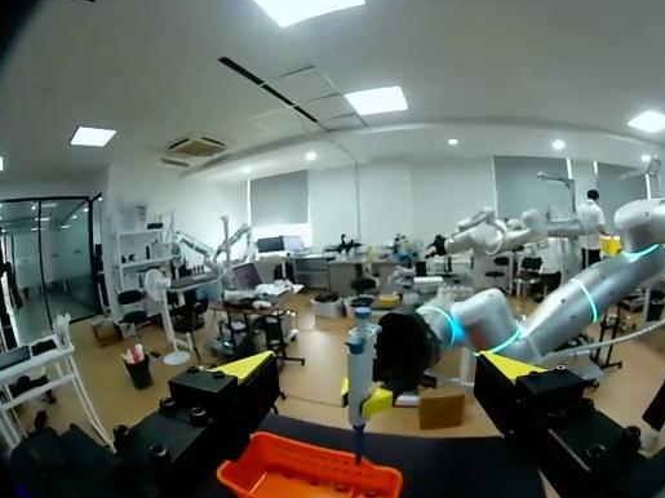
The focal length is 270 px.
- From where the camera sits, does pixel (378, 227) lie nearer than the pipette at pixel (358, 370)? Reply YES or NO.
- NO
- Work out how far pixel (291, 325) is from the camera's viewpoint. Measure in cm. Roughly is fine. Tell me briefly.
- The distance from the camera to pixel (291, 325) is 320 centimetres.
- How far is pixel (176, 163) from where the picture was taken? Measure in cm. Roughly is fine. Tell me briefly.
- Relative to the camera, pixel (176, 163) sits at a depth of 375 centimetres.
